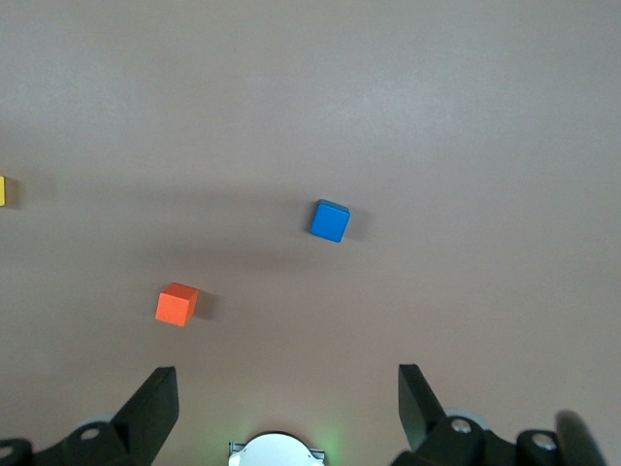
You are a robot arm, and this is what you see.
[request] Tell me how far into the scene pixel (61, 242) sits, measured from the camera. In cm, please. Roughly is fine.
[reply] Roughly 65 cm.
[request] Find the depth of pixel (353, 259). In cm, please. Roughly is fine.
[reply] Roughly 64 cm.
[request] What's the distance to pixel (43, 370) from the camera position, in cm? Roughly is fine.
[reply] About 71 cm.
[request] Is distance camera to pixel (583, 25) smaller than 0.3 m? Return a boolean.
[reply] False
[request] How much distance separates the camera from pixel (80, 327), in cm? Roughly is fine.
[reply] That's 69 cm.
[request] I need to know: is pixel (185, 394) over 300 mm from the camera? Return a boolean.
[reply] True
